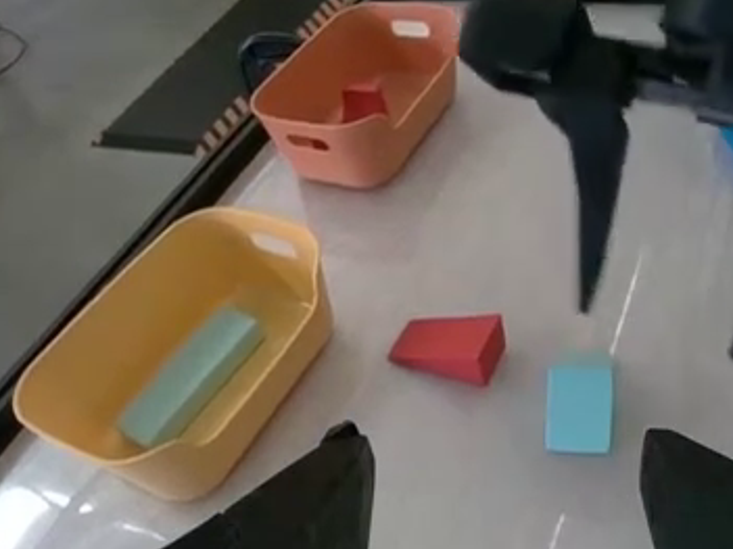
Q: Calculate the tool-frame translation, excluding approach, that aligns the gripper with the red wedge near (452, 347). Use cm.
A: Left by 0.9 cm, down by 6.7 cm.
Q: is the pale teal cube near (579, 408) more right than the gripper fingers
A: yes
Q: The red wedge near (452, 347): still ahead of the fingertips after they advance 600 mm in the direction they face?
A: no
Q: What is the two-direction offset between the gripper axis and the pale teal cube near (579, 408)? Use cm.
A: Right by 4.9 cm, down by 8.2 cm.
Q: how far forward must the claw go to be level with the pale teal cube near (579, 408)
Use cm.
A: 18.6 cm.
